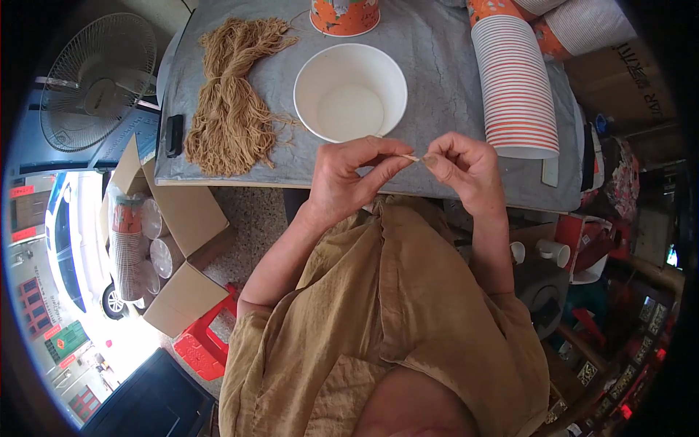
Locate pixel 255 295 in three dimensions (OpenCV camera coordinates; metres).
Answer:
(-0.146, 0.121, 0.311)

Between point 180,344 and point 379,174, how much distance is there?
1.25 metres

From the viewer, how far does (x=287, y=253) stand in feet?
0.97

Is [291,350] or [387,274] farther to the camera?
[387,274]

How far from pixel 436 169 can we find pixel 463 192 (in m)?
0.04

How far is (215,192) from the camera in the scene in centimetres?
110.0

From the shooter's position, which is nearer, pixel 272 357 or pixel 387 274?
pixel 272 357

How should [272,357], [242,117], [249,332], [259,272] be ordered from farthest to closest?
[242,117], [259,272], [249,332], [272,357]

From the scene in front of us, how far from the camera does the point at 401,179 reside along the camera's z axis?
0.44m

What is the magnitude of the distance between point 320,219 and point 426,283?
147 mm

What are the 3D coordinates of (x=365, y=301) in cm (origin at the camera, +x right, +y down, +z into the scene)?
(1.8, 9.6, 24.2)

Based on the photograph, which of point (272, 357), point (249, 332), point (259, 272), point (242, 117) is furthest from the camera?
point (242, 117)

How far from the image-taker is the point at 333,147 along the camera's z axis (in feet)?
0.74

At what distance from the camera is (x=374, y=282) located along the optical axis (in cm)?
26.7

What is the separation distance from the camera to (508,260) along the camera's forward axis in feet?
0.93

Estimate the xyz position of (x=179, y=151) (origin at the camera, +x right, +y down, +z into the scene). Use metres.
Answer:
(-0.433, -0.167, 0.428)

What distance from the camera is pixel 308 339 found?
8.37 inches

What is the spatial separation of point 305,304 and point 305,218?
0.10 metres

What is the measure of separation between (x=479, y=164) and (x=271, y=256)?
0.29 metres

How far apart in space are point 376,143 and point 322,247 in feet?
0.93

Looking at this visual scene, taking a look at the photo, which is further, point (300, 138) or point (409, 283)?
point (300, 138)

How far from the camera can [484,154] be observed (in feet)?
0.68

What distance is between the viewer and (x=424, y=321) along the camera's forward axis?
0.696 feet
